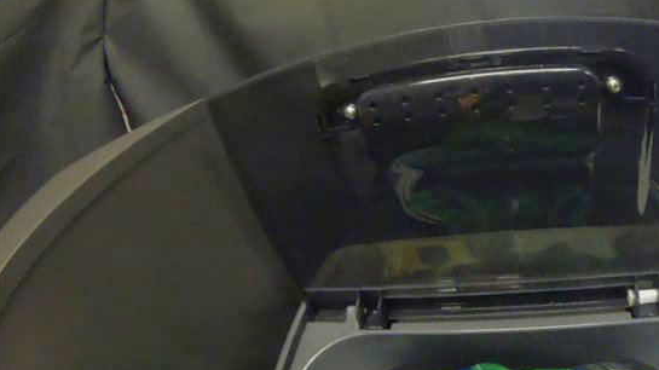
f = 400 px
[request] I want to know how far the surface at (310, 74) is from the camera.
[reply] Approximately 25.2 cm.
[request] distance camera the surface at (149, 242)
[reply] The camera is 25.6 cm from the surface at (149, 242).
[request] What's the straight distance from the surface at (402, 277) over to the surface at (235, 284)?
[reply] It comes to 14.6 cm.
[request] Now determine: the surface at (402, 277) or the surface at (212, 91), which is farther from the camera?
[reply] The surface at (212, 91) is more distant.
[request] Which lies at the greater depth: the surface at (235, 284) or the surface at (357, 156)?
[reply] Looks like the surface at (235, 284).
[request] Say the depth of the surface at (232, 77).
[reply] About 93.7 cm.
